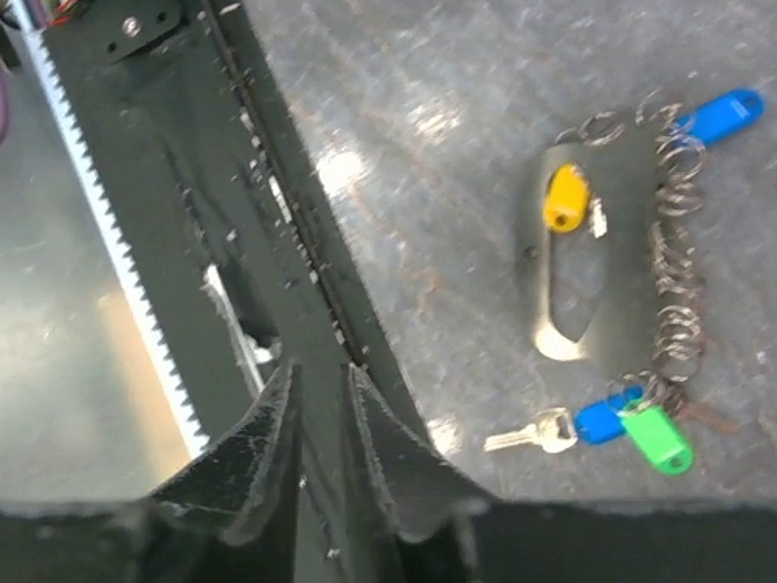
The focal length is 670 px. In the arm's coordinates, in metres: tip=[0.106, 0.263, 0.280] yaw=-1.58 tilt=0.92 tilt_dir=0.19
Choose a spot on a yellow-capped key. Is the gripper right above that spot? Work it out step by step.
Yellow-capped key: pixel (566, 193)
Going straight down, the gripper lands at: (436, 335)
Gap right in the picture: about 0.076 m
Gap up in the picture: about 0.082 m
Picture right, in the arm's axes = (cos(yaw), sin(yaw)) = (cos(-1.58), sin(-1.58)) = (-0.009, -1.000)
Picture up, in the arm's axes = (-sin(yaw), cos(yaw)) = (1.000, -0.009)
Move = gap right * picture right + gap up * picture up = 0.076 * (-0.009, -1.000) + 0.082 * (1.000, -0.009) = (0.081, -0.077) m
Goal = tip + move = (0.106, 0.263) + (0.081, -0.077) = (0.187, 0.186) m
Distance to move = sqrt(0.081^2 + (-0.077)^2) = 0.112 m
Lined up (within 0.02 m)? 0.112 >= 0.02, so no
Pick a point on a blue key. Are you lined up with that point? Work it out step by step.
Blue key: pixel (735, 107)
Going straight down, the gripper lands at: (436, 335)
Gap right in the picture: about 0.163 m
Gap up in the picture: about 0.123 m
Picture right, in the arm's axes = (cos(yaw), sin(yaw)) = (cos(-1.58), sin(-1.58)) = (-0.009, -1.000)
Picture up, in the arm's axes = (-sin(yaw), cos(yaw)) = (1.000, -0.009)
Move = gap right * picture right + gap up * picture up = 0.163 * (-0.009, -1.000) + 0.123 * (1.000, -0.009) = (0.122, -0.164) m
Goal = tip + move = (0.106, 0.263) + (0.122, -0.164) = (0.228, 0.099) m
Distance to move = sqrt(0.122^2 + (-0.164)^2) = 0.204 m
Lined up (within 0.02 m)? 0.204 >= 0.02, so no
